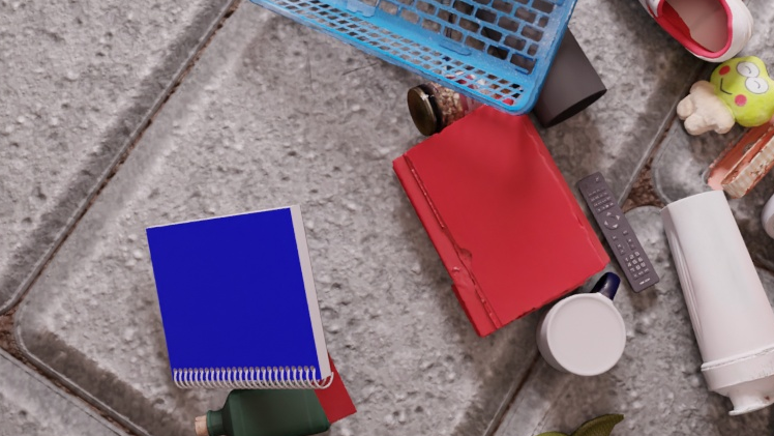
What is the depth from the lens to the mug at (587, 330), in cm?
97.8
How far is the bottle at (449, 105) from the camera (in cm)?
104.2
